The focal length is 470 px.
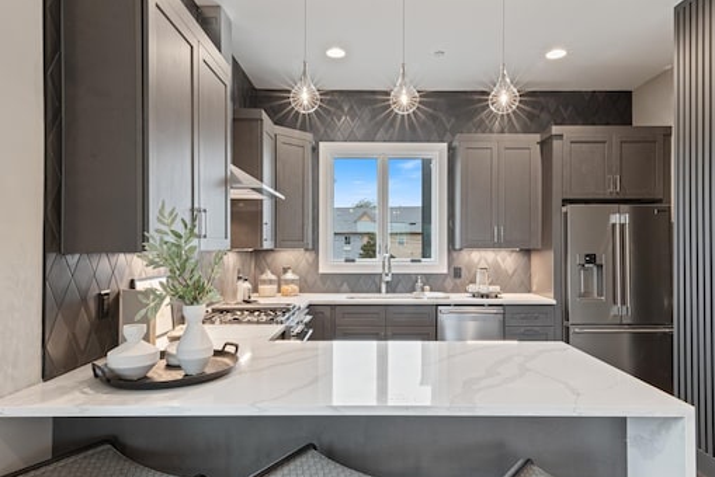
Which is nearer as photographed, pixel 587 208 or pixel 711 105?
pixel 711 105

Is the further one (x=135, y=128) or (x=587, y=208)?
(x=587, y=208)

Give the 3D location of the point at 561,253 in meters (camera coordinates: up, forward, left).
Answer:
(-0.13, 4.13, -1.75)

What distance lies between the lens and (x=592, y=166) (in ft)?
13.9

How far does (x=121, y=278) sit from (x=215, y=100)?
997 mm

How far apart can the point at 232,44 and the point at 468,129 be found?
7.82ft

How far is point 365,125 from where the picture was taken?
4.74 m

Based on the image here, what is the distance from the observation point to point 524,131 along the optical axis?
15.7 ft

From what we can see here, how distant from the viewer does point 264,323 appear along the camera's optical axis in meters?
2.73

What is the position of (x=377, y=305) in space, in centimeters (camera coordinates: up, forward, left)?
(-58, 410, -17)

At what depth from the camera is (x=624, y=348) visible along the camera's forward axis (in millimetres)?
3975

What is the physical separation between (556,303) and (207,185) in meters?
3.20

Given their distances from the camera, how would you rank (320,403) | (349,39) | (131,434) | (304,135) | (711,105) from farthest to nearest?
1. (304,135)
2. (349,39)
3. (711,105)
4. (131,434)
5. (320,403)

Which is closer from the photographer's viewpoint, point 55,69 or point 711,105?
point 55,69

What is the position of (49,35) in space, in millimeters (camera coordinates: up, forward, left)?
(661, 1508, 1003)

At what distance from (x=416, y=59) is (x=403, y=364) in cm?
303

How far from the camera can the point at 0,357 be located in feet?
4.20

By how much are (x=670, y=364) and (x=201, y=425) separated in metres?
4.06

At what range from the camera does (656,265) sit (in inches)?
158

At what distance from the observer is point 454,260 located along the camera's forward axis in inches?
187

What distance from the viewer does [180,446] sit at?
149 centimetres

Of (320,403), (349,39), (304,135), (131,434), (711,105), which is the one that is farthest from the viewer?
(304,135)

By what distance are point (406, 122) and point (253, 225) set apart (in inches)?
76.1
